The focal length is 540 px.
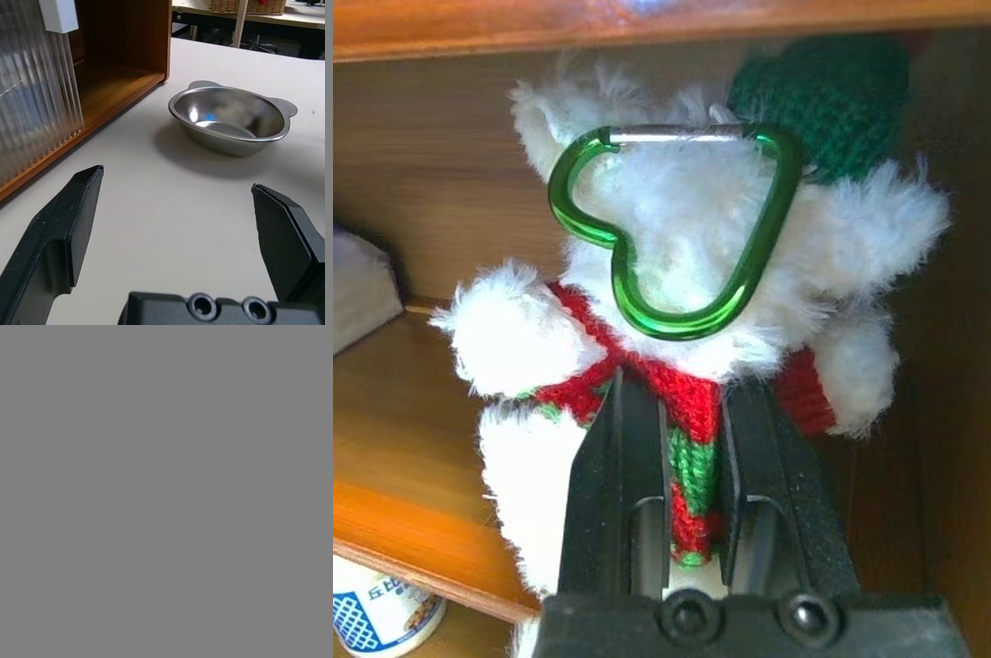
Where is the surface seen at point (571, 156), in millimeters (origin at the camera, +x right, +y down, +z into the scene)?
(-16, -30, 95)

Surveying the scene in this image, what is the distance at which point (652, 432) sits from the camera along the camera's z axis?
0.08 m

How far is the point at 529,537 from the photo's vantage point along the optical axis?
10.9 cm

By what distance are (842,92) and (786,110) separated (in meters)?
0.01

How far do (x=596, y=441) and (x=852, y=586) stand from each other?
0.127 feet

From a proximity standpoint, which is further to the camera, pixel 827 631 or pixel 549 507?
pixel 549 507

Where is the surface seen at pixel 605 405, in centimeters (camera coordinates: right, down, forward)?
(-0.9, 1.2, 8.8)

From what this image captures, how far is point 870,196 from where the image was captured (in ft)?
0.29

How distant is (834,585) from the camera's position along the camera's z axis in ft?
0.22

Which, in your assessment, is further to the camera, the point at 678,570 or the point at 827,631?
the point at 678,570

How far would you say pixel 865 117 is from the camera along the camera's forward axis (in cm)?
9.5

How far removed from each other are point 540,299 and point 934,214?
0.07 meters

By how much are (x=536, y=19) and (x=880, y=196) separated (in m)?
0.06

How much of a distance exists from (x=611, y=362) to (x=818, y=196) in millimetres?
45

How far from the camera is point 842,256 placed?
0.292 feet

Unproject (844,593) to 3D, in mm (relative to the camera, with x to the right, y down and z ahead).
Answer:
(21, 31, 64)

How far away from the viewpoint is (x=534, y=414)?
0.10 m

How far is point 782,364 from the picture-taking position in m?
0.10

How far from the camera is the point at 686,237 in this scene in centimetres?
8.5

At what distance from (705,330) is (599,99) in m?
0.05

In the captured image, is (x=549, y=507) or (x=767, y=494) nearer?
(x=767, y=494)
